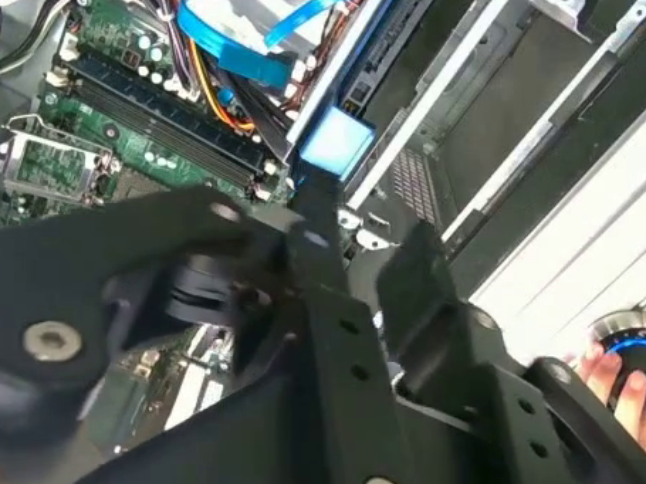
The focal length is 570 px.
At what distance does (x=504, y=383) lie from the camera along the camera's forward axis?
0.303 feet

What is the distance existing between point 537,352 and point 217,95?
0.349 metres

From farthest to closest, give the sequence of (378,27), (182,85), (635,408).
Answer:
1. (635,408)
2. (182,85)
3. (378,27)

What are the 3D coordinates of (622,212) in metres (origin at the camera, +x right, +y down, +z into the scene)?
(0.224, -0.022, 0.417)

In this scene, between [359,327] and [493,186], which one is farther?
[493,186]

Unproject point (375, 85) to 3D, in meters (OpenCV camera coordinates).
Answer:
(0.021, -0.063, 0.228)

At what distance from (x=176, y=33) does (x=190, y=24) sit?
0.116 m

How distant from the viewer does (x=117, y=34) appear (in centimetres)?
35.8

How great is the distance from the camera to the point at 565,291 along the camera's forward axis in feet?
1.499

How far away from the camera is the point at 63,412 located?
0.065 m

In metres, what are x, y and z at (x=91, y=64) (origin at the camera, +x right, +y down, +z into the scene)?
(-0.143, -0.110, 0.351)

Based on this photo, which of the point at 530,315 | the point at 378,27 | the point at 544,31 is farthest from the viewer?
the point at 530,315

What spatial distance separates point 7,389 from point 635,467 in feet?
0.318

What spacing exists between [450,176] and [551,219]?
131 millimetres

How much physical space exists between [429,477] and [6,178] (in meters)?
0.396

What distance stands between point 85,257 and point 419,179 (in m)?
0.275

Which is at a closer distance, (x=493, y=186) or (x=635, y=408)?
(x=493, y=186)

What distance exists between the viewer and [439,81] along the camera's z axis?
223mm

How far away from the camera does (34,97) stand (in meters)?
0.394

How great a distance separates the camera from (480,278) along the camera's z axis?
0.803 ft

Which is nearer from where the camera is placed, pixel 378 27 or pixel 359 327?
pixel 359 327

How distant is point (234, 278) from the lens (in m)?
0.104

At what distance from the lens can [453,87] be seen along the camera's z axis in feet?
1.221
